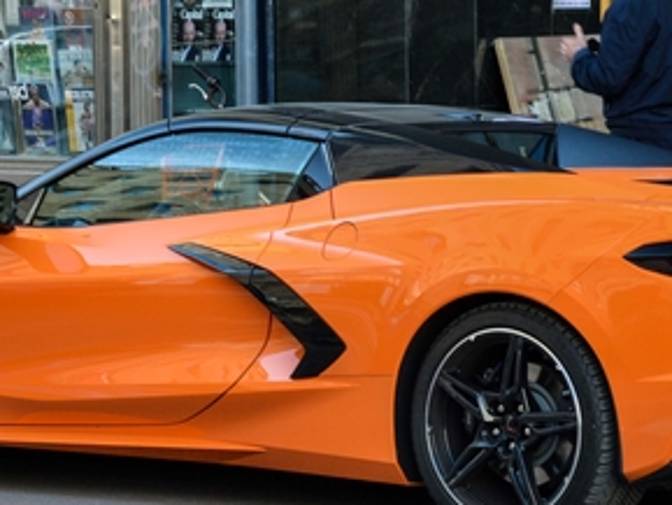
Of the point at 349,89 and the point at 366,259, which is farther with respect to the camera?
the point at 349,89

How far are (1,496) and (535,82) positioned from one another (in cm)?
696

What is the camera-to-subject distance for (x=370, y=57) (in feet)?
50.5

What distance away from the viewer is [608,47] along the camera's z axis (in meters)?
11.1

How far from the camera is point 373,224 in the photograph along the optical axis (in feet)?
25.4

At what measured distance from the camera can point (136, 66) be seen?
55.5 feet

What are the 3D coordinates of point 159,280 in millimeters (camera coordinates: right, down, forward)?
(-584, 92, 8089)

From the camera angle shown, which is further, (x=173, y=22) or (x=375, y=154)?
(x=173, y=22)

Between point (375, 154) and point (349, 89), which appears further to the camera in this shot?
point (349, 89)

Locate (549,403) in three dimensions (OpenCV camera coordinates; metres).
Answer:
(0.64, 0.45, 7.29)

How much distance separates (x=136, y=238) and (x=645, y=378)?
2.04m

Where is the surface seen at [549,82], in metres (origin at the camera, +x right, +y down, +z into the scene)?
(1.30, -1.03, 14.83)

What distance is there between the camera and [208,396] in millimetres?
7999

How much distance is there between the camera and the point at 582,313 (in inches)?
280

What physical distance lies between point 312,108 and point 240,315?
2.88ft

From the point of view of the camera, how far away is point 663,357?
23.0ft

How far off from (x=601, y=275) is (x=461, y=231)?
0.55 metres

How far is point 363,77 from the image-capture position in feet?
50.6

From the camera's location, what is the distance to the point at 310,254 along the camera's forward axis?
7.81m

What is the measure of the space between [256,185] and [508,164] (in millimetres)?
844

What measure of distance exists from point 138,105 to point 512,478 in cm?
988
